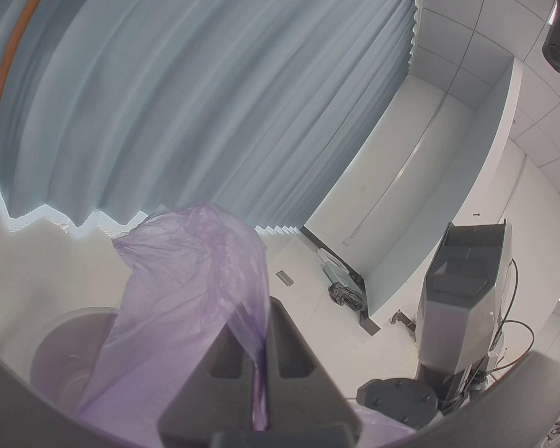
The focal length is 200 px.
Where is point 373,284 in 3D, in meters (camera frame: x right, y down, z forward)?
(0.953, 0.624, 1.934)

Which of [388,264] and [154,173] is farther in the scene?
[388,264]

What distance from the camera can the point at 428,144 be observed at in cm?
213.0

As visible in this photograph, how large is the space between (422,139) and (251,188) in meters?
2.43

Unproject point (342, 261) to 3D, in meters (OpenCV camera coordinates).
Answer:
(0.805, 0.483, 2.539)

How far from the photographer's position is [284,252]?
65.38 inches

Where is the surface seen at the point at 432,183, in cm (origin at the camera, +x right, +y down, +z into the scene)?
(192.3, -44.9, 214.6)

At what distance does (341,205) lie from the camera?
2.55m

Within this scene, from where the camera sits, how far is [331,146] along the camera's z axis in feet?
5.28

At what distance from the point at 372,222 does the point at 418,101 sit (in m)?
1.79

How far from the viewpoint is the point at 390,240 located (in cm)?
234.3

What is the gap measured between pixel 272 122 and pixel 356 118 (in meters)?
1.20

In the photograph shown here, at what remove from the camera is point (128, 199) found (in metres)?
0.56

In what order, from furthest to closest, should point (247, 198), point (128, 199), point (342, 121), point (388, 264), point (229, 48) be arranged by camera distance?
point (388, 264) > point (342, 121) > point (247, 198) > point (128, 199) > point (229, 48)

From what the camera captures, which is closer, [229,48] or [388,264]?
[229,48]

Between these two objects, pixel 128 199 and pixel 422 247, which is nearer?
pixel 128 199

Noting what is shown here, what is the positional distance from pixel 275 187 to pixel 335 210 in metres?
1.42

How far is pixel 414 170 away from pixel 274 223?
1.92m

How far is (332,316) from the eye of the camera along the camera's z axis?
126.2cm

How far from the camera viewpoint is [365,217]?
2.45 m

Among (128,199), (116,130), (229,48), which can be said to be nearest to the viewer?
(116,130)

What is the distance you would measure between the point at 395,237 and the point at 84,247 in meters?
2.77

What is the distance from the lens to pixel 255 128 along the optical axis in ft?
2.76
